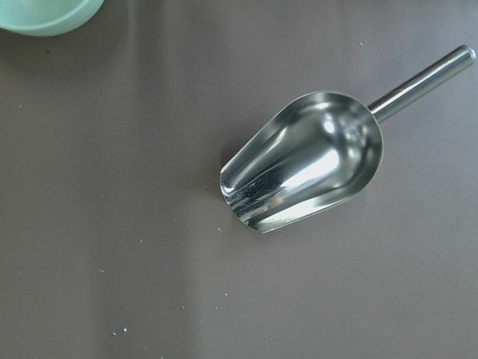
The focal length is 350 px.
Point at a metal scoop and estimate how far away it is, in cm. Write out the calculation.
Pixel: (316, 153)
Opposite edges: (321, 91), (379, 162)
Size in the image = sqrt((379 - 321)**2 + (162 - 91)**2) = 92 px
Physical size ~ 7.9 cm
Distance from the camera = focal length * physical size / size in the image = 350 * 7.9 / 92 = 30.1 cm
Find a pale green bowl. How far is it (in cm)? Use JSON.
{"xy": [37, 18], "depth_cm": 31.4}
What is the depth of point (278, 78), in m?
0.33
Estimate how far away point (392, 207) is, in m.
0.33
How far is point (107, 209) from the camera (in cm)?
33.0
